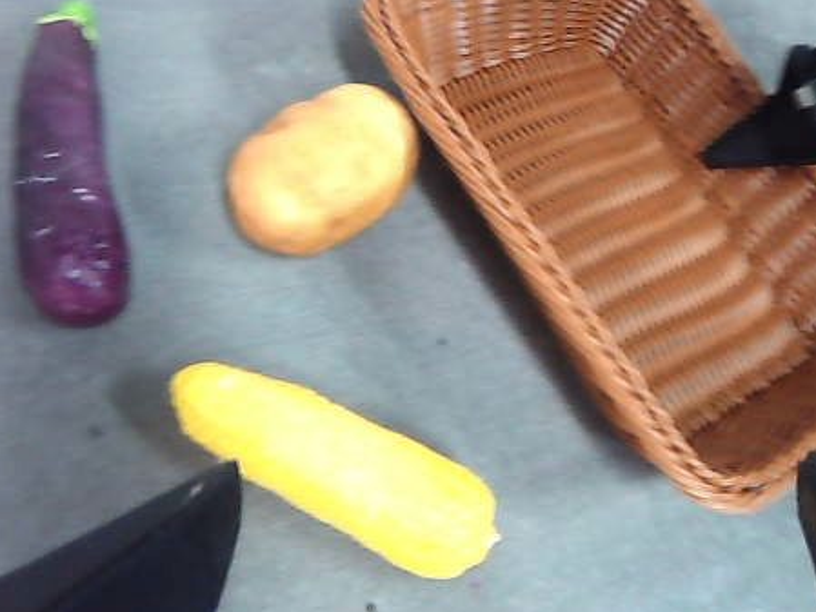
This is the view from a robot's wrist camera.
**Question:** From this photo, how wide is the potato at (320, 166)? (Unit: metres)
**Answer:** Roughly 0.062 m.

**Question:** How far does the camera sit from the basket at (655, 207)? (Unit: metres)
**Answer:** Close to 0.473 m.

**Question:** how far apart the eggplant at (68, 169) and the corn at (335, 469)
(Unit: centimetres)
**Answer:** About 15.9 cm apart.

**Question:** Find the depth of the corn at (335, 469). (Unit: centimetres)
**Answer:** I'd estimate 30.7 cm.

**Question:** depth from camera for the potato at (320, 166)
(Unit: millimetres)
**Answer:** Around 347 mm.

